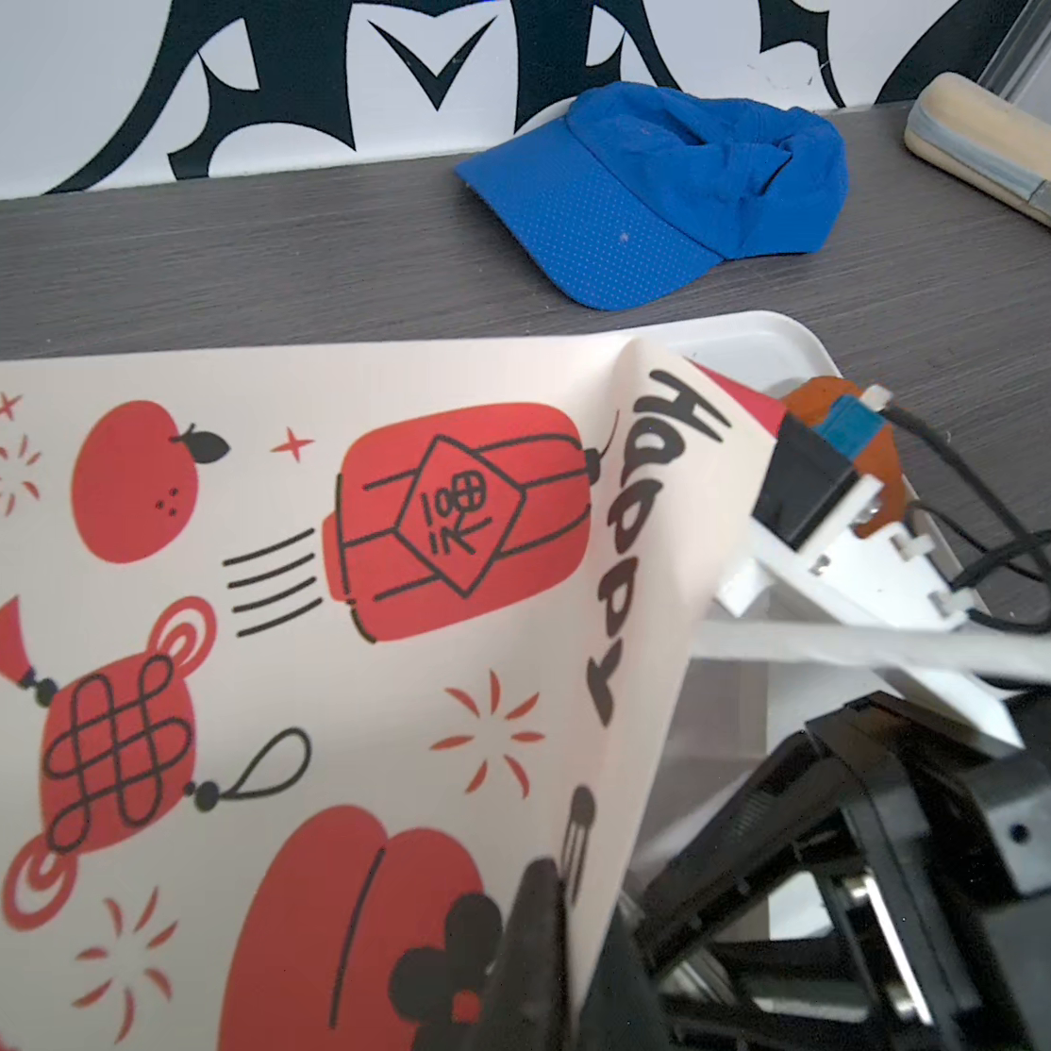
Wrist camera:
[request] For my lab report, what is the width of the blue cap seen at <665, 182>? (Unit: centimetres) Return JSON.
[reply] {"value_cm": 14.2}
[request] How far back from the lens is the blue cap seen at <665, 182>? (Unit: centimetres) Return JSON.
[reply] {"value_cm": 39.6}
